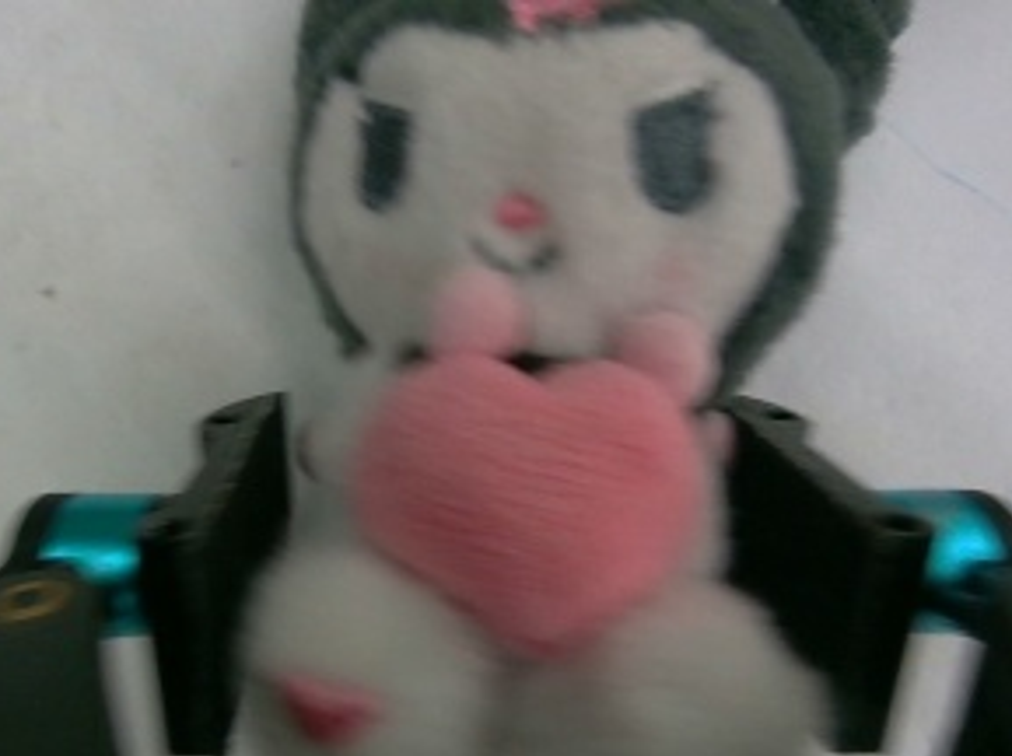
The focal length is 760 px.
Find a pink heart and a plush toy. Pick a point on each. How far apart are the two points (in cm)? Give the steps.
Pink heart: pixel (530, 495), depth ~ 6.2 cm
Plush toy: pixel (523, 680), depth ~ 6.5 cm
Offset in the image plane ~ 1.6 cm
Depth offset = 6.5 - 6.2 = 0.3 cm
Straight-line distance = sqrt(offset in the image plane**2 + depth offset**2) = sqrt(1.6**2 + 0.3**2) = 1.6 cm
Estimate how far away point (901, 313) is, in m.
0.12
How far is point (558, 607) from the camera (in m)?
0.06
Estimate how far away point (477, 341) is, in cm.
6.9
